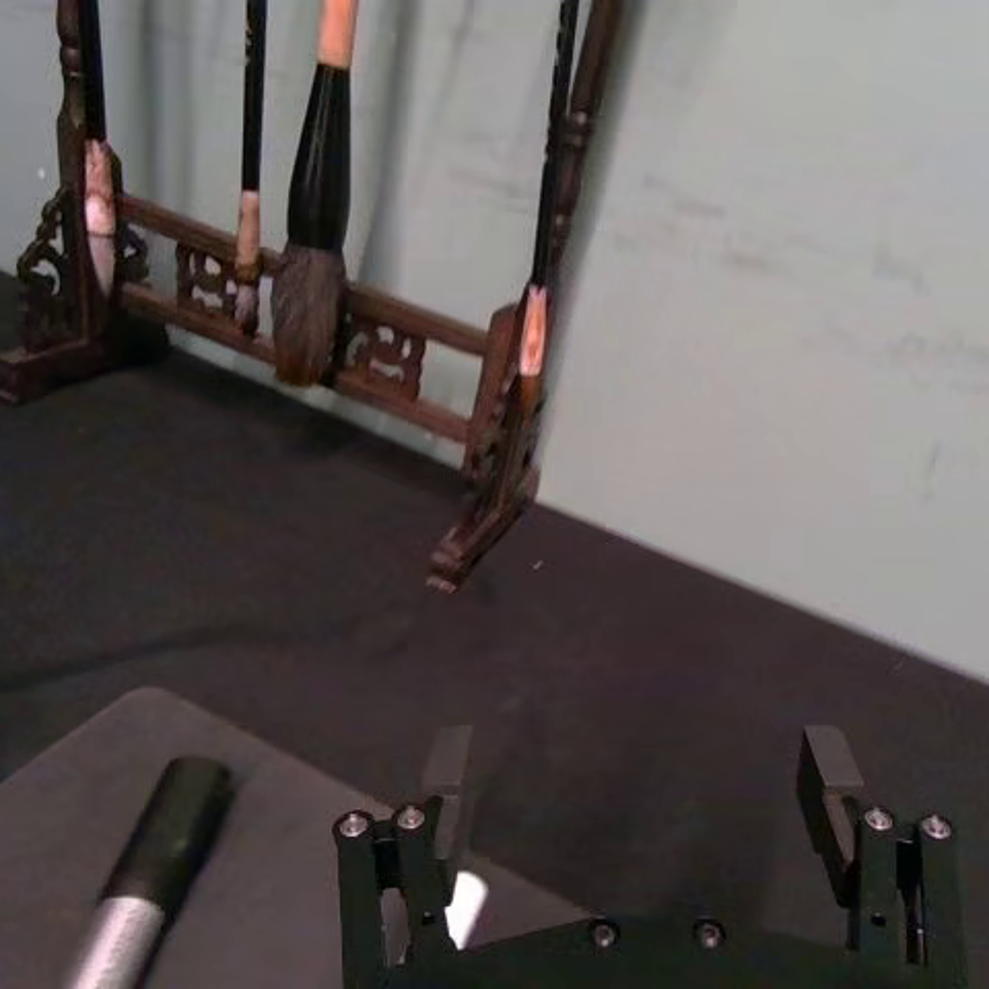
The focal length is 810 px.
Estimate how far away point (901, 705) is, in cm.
37.7
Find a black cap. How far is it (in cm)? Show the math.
Position in the image: (176, 835)
Edge pixels: (141, 898), (212, 761)
Size in the image = √((212 − 141)² + (898 − 761)²) = 154 px
Physical size ≈ 4.2 cm
Distance from the camera = focal length × physical size / size in the image = 810 × 4.2 / 154 = 22.1 cm
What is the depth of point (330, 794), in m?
0.272
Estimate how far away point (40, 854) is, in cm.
23.3
